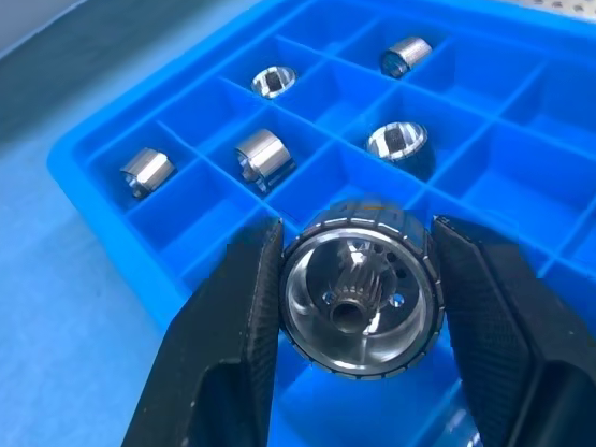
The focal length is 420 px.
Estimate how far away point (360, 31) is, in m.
0.275
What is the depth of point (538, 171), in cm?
19.6
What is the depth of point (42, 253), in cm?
26.5
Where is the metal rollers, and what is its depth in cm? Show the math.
Pixel: (360, 288)
Edges: (358, 200), (365, 378)
Apparent size = √((365 - 358)² + (378 - 200)²) = 178 px
Physical size ≈ 4.2 cm
Depth = focal length · physical size / apparent size = 420 · 4.2 / 178 = 9.9 cm
